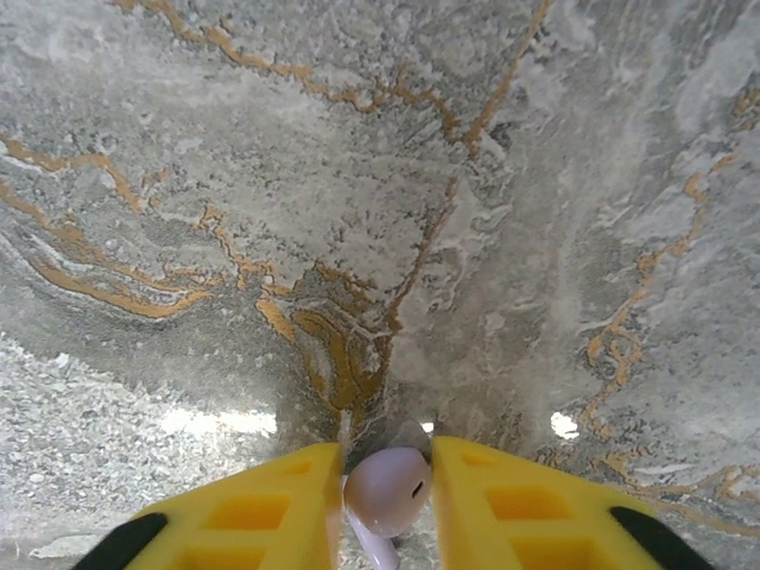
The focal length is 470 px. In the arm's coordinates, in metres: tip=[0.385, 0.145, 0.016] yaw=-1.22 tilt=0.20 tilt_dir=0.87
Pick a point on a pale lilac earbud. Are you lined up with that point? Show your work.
Pale lilac earbud: at (381, 493)
Spot straight below the gripper: (386, 461)
Error right in the image ≈ -0.001 m
Error up in the image ≈ -0.002 m
Image right, in the arm's axes = (cos(yaw), sin(yaw)) = (cos(-1.22), sin(-1.22)) = (0.344, -0.939)
Image up, in the arm's axes = (-sin(yaw), cos(yaw)) = (0.939, 0.344)
Move = error right × image right + error up × image up = -0.001 × (0.344, -0.939) + (-0.002) × (0.939, 0.344) = (-0.002, 0.000) m
Target = tip + move = (0.385, 0.145) + (-0.002, 0.000) = (0.383, 0.145) m
Length of the move = √((-0.002)² + 0.000²) = 0.002 m
Lined up (within 0.02 m)? 0.002 < 0.02, so yes
